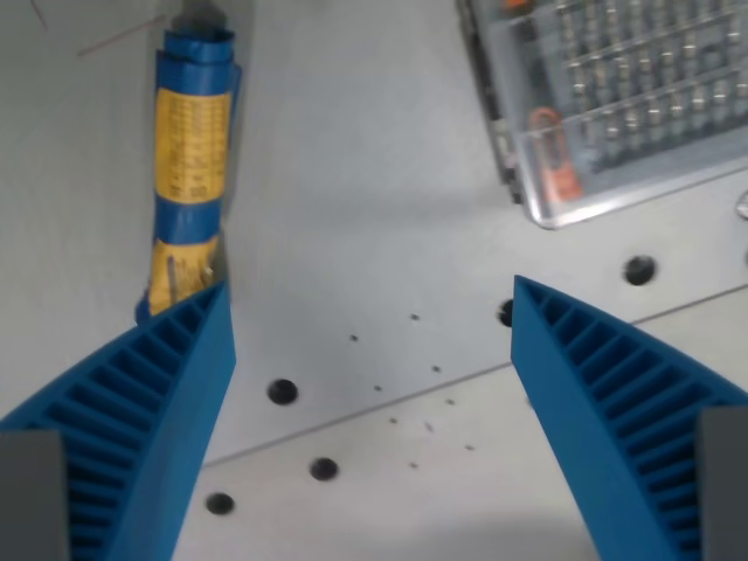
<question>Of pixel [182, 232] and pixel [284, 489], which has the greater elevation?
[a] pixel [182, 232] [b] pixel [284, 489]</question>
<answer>a</answer>
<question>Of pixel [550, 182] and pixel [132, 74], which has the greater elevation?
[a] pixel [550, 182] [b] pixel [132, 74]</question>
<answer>a</answer>
